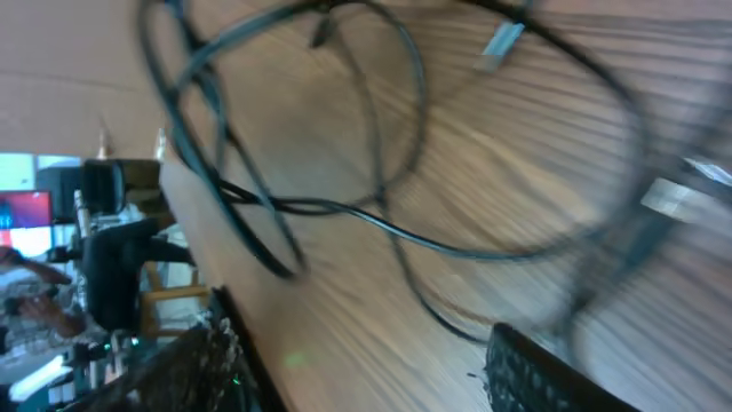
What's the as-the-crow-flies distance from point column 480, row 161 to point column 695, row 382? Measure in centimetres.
13.8cm

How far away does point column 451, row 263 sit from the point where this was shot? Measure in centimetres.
24.1cm

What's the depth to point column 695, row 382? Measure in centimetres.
15.3cm

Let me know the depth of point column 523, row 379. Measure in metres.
0.075m

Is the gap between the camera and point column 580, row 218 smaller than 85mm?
no

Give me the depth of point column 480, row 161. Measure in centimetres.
22.1cm

